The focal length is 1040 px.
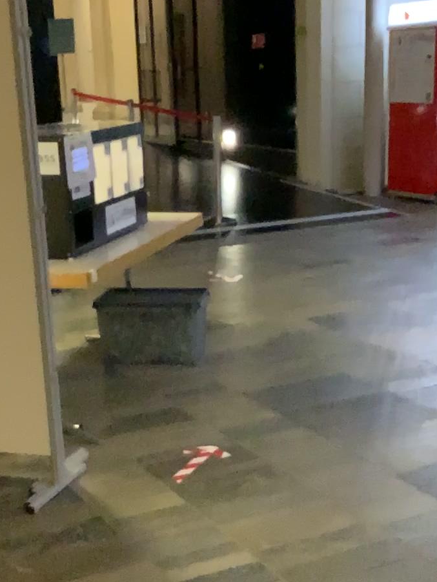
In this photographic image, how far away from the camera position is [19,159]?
360 cm

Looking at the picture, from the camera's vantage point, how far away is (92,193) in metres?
4.77

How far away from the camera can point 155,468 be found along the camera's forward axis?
399 centimetres

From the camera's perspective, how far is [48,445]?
3.87 metres

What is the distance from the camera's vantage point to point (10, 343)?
376cm

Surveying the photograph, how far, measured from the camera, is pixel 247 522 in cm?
351

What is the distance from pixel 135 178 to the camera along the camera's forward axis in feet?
16.3
